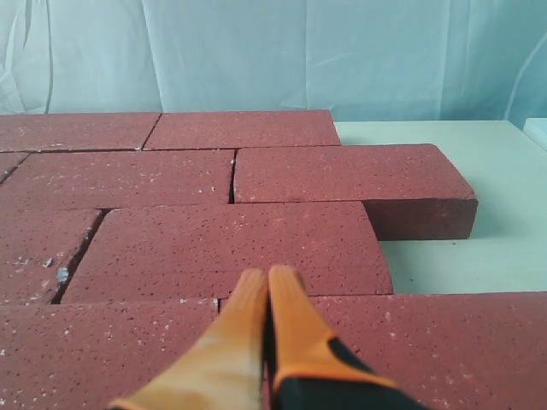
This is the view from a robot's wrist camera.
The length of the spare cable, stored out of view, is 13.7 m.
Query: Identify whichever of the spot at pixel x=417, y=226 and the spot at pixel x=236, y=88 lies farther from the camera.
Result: The spot at pixel x=236, y=88.
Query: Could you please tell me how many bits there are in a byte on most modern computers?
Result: Eight bits
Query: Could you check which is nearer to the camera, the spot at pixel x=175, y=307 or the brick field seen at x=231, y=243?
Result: The spot at pixel x=175, y=307.
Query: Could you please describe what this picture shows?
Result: A gripper with orange fingertips is held over rows of dark red bricks, with a light blue sheet hanging behind them.
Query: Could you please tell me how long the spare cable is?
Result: 13.7 m
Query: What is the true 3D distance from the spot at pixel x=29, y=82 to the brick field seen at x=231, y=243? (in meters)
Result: Roughly 0.547 meters.
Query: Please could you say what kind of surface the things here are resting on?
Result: A pale, smooth surface
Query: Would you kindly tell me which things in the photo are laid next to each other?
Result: The red bricks are laid next to each other.
